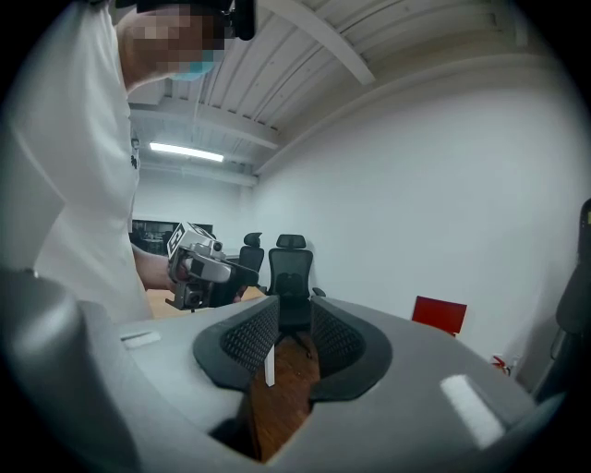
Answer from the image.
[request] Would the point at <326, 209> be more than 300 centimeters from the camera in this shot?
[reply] nope
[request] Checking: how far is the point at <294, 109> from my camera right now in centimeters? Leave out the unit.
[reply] 105.7
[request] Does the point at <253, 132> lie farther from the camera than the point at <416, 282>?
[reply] yep
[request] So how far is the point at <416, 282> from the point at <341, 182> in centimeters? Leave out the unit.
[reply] 81.3
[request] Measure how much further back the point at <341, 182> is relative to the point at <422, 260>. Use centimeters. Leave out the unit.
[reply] 36.0
